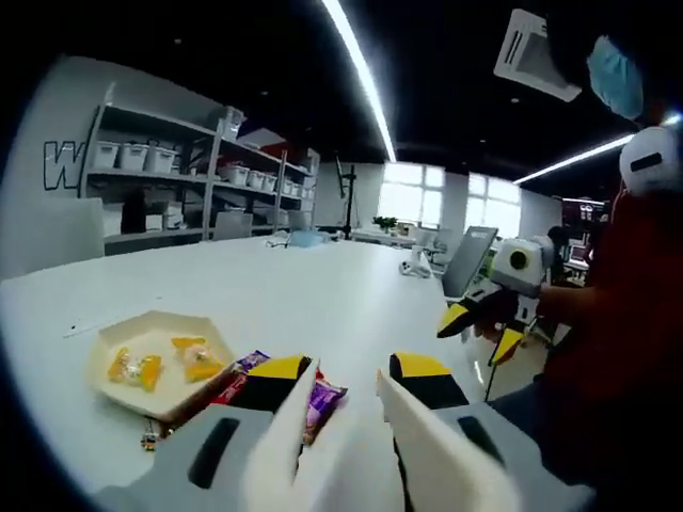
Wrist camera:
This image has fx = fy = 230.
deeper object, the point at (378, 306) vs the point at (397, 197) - The point at (397, 197)
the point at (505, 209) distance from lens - 14 ft
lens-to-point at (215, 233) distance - 7 ft
